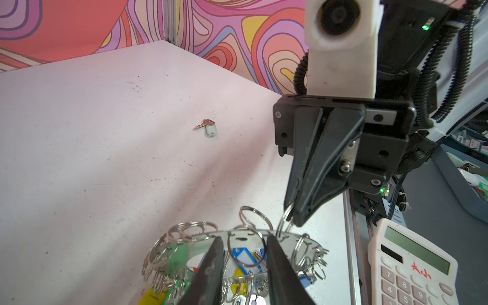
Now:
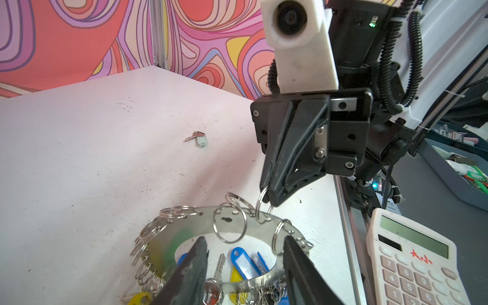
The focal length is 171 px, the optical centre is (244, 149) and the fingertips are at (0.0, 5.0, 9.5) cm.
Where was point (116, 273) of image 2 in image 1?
[127, 261]
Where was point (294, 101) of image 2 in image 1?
[325, 108]
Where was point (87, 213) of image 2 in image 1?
[99, 199]
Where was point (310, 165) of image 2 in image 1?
[333, 179]
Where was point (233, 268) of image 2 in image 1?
[236, 265]
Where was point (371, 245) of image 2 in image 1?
[373, 255]
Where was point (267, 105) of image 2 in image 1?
[292, 108]
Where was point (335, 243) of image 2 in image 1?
[337, 247]
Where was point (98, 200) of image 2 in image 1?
[109, 187]
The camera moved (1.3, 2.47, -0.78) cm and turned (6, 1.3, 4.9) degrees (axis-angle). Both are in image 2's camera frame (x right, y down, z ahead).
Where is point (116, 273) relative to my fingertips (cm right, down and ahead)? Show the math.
Match in image 1: (127, 261)
Lens distortion: small
Corrected for the turn = (127, 261) rotated by (-6, -1.3, -4.9) degrees = (123, 302)
Shift in y = 302 − 273 = 29 px
Pixels from centre = 302 − 149 = 153 px
Depth = (focal length × move down − pixels from centre × move ahead) / shift = (171 × 2.47 − 153 × (-0.78)) / 29 = (422.37 − (-119.34)) / 29 = 541.71 / 29 = 18.7 cm
Right of the camera ≈ -14.1 cm
Down from the camera ≈ 12.7 cm
Offset = (right, down, depth) − fingertips = (-14.1, 12.7, 18.7) − (0.0, 5.0, 9.5) = (-14.1, 7.7, 9.2) cm
Between the fingers? no
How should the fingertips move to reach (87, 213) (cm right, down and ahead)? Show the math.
Match in image 1: (99, 199)
Lens distortion: small
Corrected for the turn = (99, 199) rotated by (-6, -1.3, -4.9) degrees = (92, 234)
Shift in y = 234 − 213 = 21 px
Pixels from centre = 234 − 149 = 85 px
Depth = (focal length × move down − pixels from centre × move ahead) / shift = (171 × 2.47 − 85 × (-0.78)) / 21 = (422.37 − (-66.3)) / 21 = 488.67 / 21 = 23.3 cm
Right of the camera ≈ -21.6 cm
Down from the camera ≈ 8.1 cm
Offset = (right, down, depth) − fingertips = (-21.6, 8.1, 23.3) − (0.0, 5.0, 9.5) = (-21.6, 3.1, 13.8) cm
Between the fingers? no
